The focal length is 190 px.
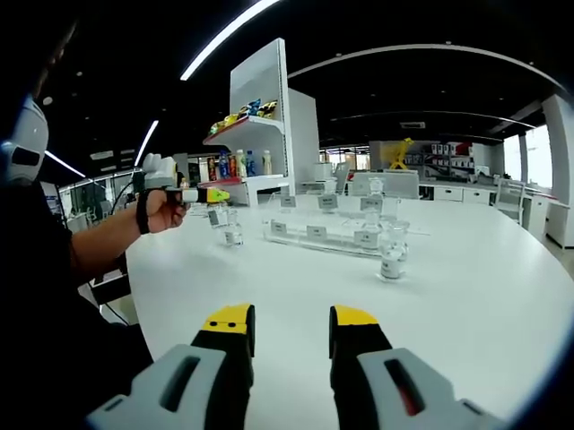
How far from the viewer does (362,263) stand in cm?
33.2

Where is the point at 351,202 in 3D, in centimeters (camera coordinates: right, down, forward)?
(13.4, -3.2, 43.1)

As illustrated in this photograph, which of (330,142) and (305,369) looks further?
(330,142)

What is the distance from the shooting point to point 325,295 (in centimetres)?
25.5

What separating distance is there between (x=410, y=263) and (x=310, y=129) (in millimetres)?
3590

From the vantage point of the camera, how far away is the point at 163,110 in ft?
9.581

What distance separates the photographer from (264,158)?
123.8cm

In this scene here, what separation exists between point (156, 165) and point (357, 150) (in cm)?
562.3

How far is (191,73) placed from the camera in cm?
179.0

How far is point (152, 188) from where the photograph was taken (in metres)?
0.289

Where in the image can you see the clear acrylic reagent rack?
[334,236]

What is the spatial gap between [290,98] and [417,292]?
137.14 inches

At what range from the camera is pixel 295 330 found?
191 mm

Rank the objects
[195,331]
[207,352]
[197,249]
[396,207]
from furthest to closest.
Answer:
[197,249] > [396,207] > [195,331] > [207,352]

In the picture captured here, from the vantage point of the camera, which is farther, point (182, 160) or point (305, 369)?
point (182, 160)

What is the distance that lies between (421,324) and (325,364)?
0.407 ft

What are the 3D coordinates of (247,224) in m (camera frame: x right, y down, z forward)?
(-0.174, 0.032, 0.681)

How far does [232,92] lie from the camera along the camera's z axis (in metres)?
1.475
